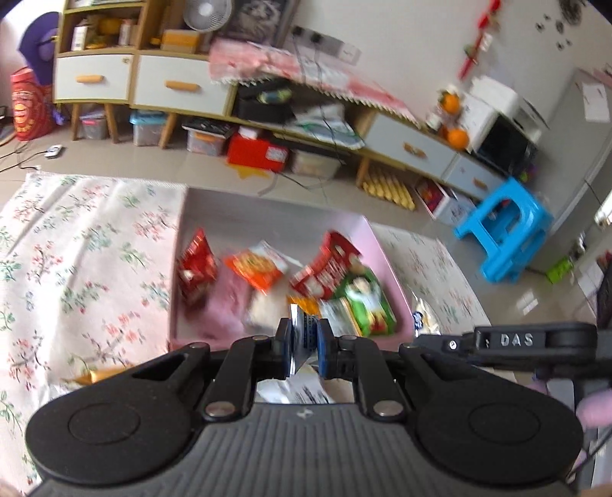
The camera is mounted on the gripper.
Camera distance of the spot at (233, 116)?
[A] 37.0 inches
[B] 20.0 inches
A
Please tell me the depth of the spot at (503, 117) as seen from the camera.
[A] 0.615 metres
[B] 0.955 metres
B
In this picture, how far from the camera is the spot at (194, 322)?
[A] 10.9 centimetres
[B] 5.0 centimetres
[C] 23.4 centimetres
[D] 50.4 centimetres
C
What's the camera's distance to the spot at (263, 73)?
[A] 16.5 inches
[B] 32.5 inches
B
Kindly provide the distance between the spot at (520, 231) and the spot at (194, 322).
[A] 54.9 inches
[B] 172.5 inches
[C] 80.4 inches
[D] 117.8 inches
A
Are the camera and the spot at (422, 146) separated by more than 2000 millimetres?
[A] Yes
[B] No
B
